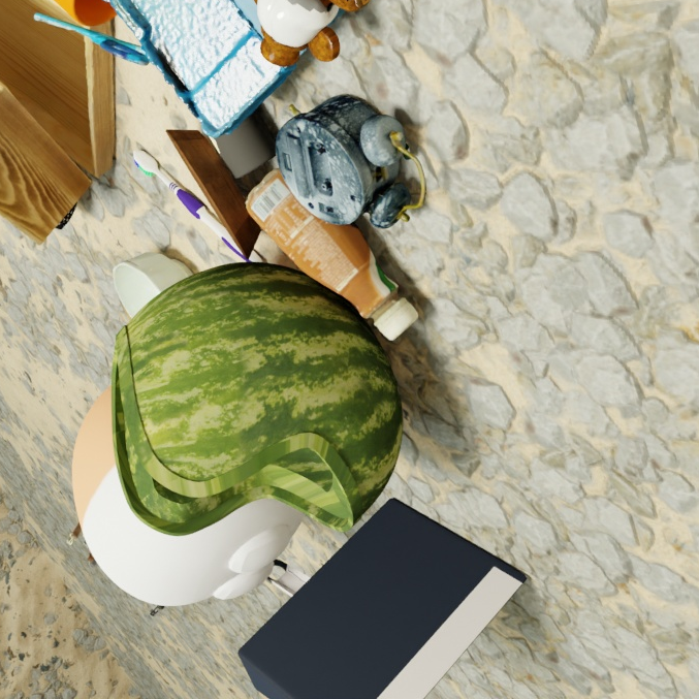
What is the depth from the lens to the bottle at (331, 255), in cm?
77.4
